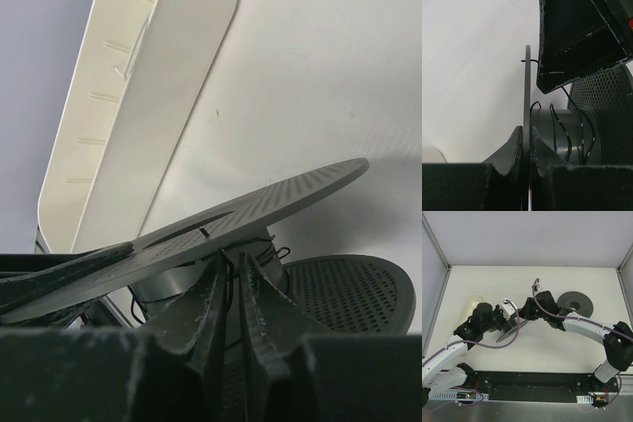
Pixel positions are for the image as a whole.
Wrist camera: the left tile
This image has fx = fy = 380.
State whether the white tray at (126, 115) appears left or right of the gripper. Left
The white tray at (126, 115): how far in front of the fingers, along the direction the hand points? Approx. 19.2 cm
